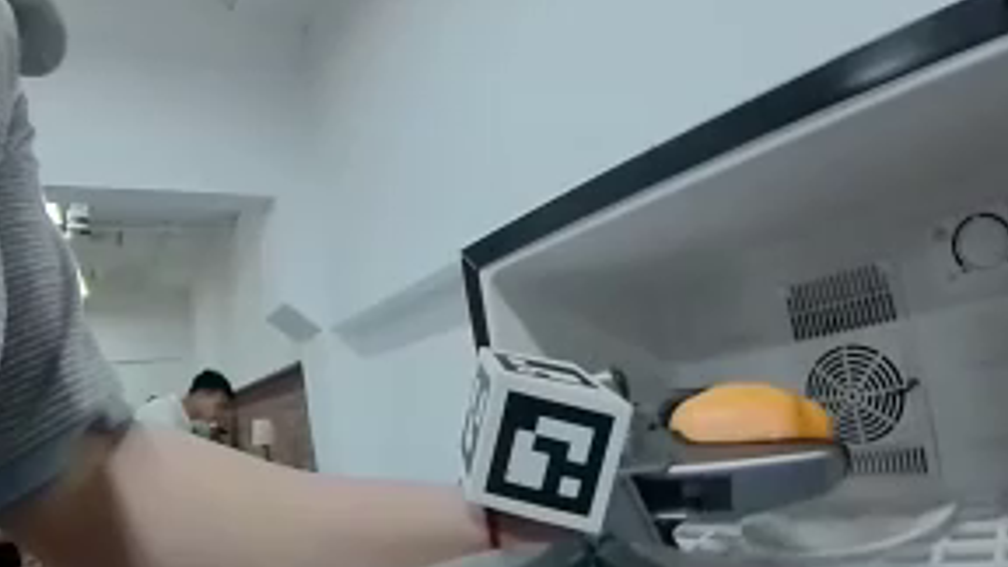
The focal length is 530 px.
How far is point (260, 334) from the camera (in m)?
2.983
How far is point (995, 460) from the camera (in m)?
0.324
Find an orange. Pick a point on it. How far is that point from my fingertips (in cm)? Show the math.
Where the fingertips would meet: pixel (547, 539), depth ≈ 10.7 cm
Orange: pixel (747, 414), depth ≈ 27.3 cm
Ahead = object depth - fingertip depth = 27.3 - 10.7 = 16.6 cm
Right of the fingertips ≈ 9.7 cm
Down from the fingertips ≈ 1.3 cm
Straight-line distance = sqrt(ahead^2 + right^2 + down^2) = sqrt(16.6^2 + 9.7^2 + 1.3^2) = 19.3 cm
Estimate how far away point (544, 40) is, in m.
1.231
